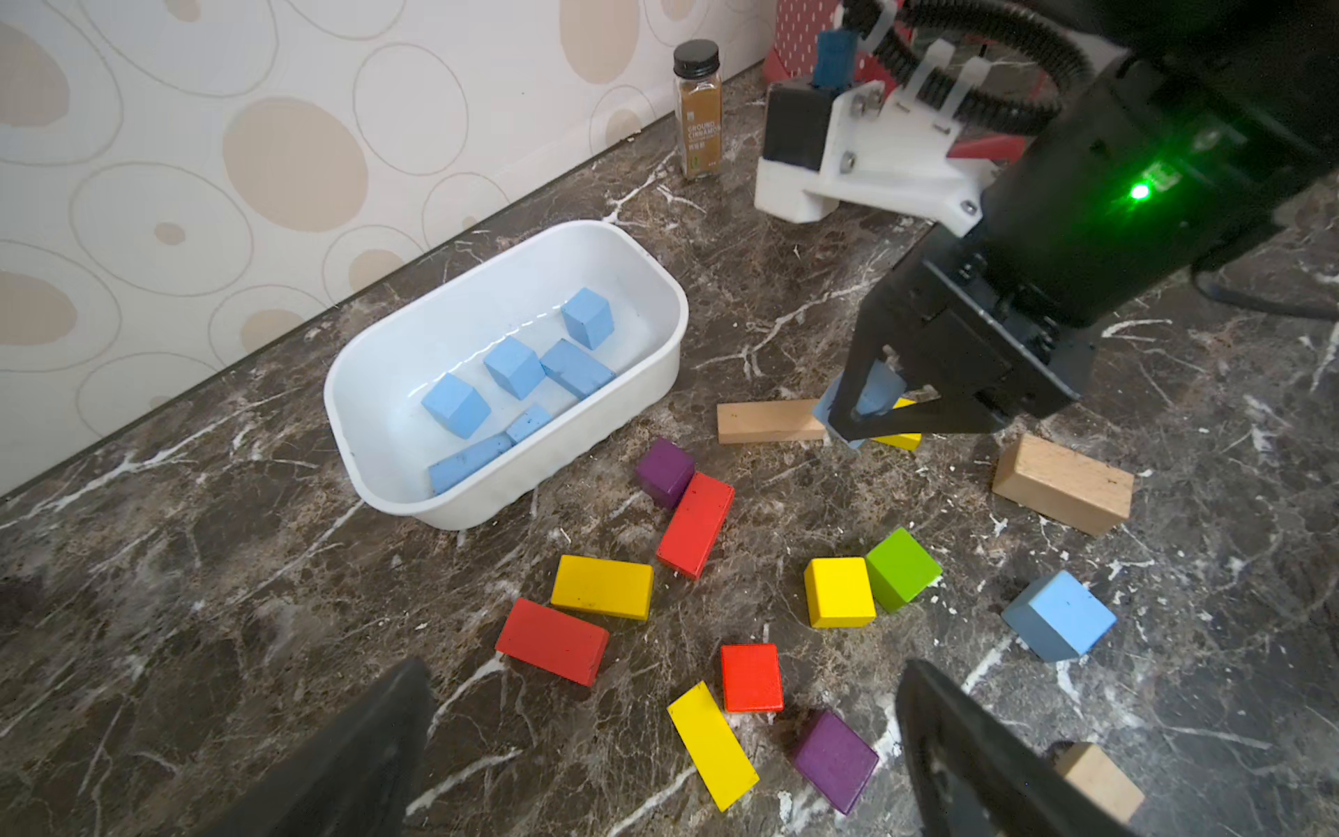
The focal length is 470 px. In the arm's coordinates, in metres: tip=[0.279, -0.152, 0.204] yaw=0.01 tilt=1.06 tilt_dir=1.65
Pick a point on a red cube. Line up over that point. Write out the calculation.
Red cube: at (752, 677)
Where the gripper would land: (704, 721)
Gap right in the picture ≈ 0.026 m
Gap up in the picture ≈ 0.018 m
Picture right, in the arm's axes = (cos(yaw), sin(yaw)) = (cos(0.01), sin(0.01)) = (1.000, 0.010)
Picture up, in the arm's axes = (-sin(yaw), cos(yaw)) = (-0.010, 1.000)
Move = gap right * picture right + gap up * picture up = 0.026 * (1.000, 0.010) + 0.018 * (-0.010, 1.000) = (0.026, 0.018) m
New position = tip + move = (0.279, -0.152) + (0.026, 0.018) = (0.305, -0.134) m
Distance to move = sqrt(0.026^2 + 0.018^2) = 0.032 m
Lined up to begin with (within 0.02 m)? 0.032 >= 0.02, so no
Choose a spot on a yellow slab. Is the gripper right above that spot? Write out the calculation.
Yellow slab: at (713, 746)
Where the gripper would land: (704, 721)
Gap right in the picture ≈ 0.004 m
Gap up in the picture ≈ -0.010 m
Picture right, in the arm's axes = (cos(yaw), sin(yaw)) = (cos(0.01), sin(0.01)) = (1.000, 0.010)
Picture up, in the arm's axes = (-sin(yaw), cos(yaw)) = (-0.010, 1.000)
Move = gap right * picture right + gap up * picture up = 0.004 * (1.000, 0.010) + (-0.010) * (-0.010, 1.000) = (0.004, -0.010) m
New position = tip + move = (0.279, -0.152) + (0.004, -0.010) = (0.283, -0.162) m
Distance to move = sqrt(0.004^2 + (-0.010)^2) = 0.011 m
Lined up (within 0.02 m)? 0.011 < 0.02, so yes
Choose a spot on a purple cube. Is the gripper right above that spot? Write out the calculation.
Purple cube: at (665, 471)
Where the gripper would land: (704, 721)
Gap right in the picture ≈ -0.019 m
Gap up in the picture ≈ 0.131 m
Picture right, in the arm's axes = (cos(yaw), sin(yaw)) = (cos(0.01), sin(0.01)) = (1.000, 0.010)
Picture up, in the arm's axes = (-sin(yaw), cos(yaw)) = (-0.010, 1.000)
Move = gap right * picture right + gap up * picture up = -0.019 * (1.000, 0.010) + 0.131 * (-0.010, 1.000) = (-0.020, 0.131) m
New position = tip + move = (0.279, -0.152) + (-0.020, 0.131) = (0.259, -0.021) m
Distance to move = sqrt((-0.020)^2 + 0.131^2) = 0.133 m
Lined up (within 0.02 m)? 0.133 >= 0.02, so no
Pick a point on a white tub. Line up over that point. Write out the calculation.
White tub: at (673, 290)
Where the gripper would land: (704, 721)
Gap right in the picture ≈ -0.009 m
Gap up in the picture ≈ 0.246 m
Picture right, in the arm's axes = (cos(yaw), sin(yaw)) = (cos(0.01), sin(0.01)) = (1.000, 0.010)
Picture up, in the arm's axes = (-sin(yaw), cos(yaw)) = (-0.010, 1.000)
Move = gap right * picture right + gap up * picture up = -0.009 * (1.000, 0.010) + 0.246 * (-0.010, 1.000) = (-0.011, 0.246) m
New position = tip + move = (0.279, -0.152) + (-0.011, 0.246) = (0.268, 0.094) m
Distance to move = sqrt((-0.011)^2 + 0.246^2) = 0.246 m
Lined up to begin with (within 0.02 m)? 0.246 >= 0.02, so no
